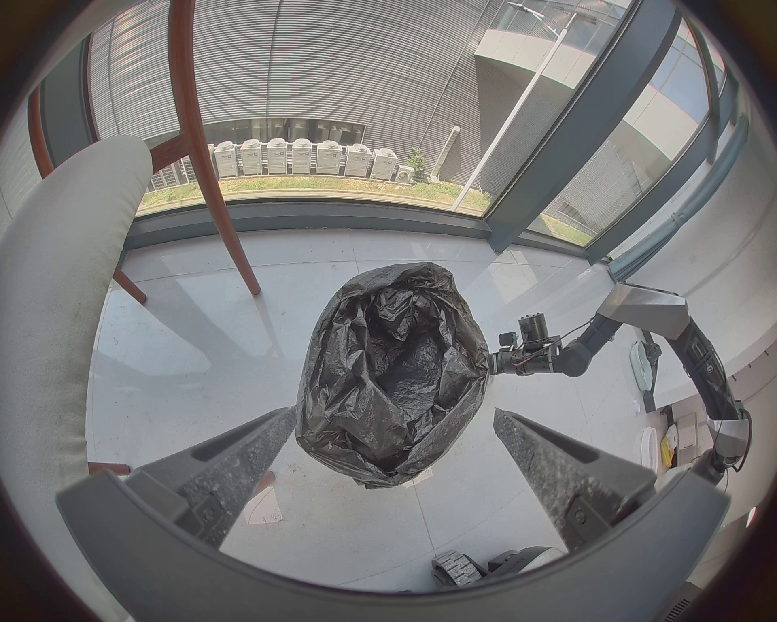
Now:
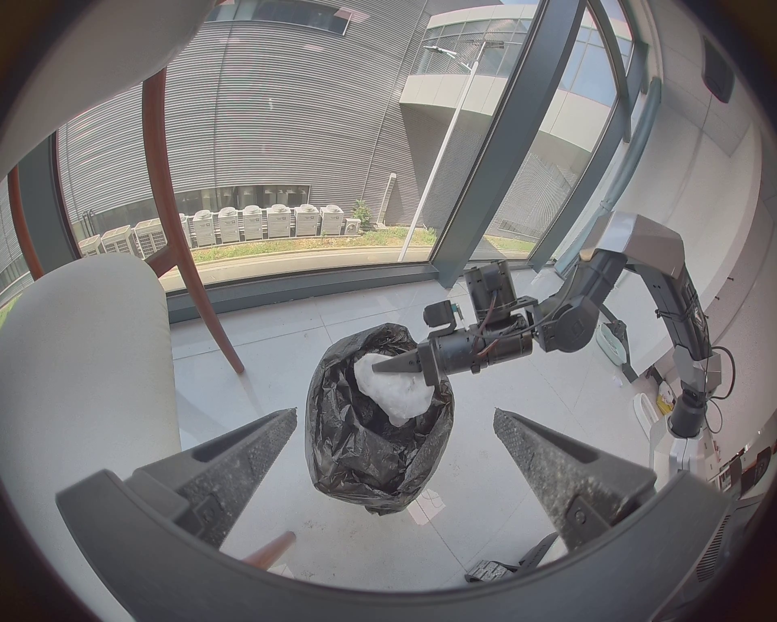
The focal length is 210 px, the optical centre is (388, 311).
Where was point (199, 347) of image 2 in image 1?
[218, 263]
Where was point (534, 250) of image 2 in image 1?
[591, 243]
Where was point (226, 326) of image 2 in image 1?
[246, 245]
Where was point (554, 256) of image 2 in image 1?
[610, 255]
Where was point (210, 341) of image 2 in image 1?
[228, 259]
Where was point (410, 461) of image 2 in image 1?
[419, 439]
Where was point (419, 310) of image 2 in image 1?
[462, 267]
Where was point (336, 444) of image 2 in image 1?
[333, 395]
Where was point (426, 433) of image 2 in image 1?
[447, 408]
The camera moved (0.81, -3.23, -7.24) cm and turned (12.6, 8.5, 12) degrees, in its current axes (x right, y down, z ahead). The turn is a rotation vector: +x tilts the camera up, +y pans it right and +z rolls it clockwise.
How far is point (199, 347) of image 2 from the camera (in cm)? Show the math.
Match in image 1: (218, 263)
Lens distortion: too large to triangulate
Depth by eye ≈ 48.3 cm
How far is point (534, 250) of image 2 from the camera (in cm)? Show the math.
Match in image 1: (591, 243)
Lens distortion: too large to triangulate
Depth by eye ≈ 182.6 cm
